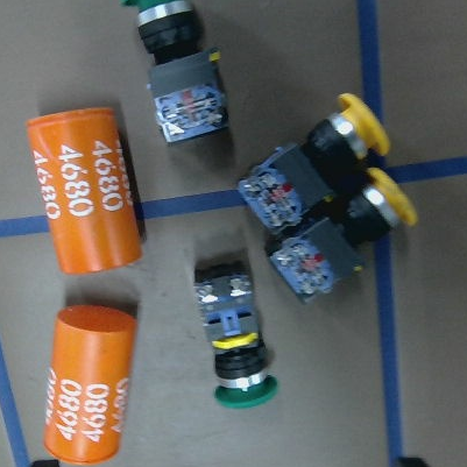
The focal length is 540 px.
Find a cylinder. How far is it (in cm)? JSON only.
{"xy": [76, 148], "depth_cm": 26.0}
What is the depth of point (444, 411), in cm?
33.8
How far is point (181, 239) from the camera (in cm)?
31.5
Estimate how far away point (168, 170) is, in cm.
30.6
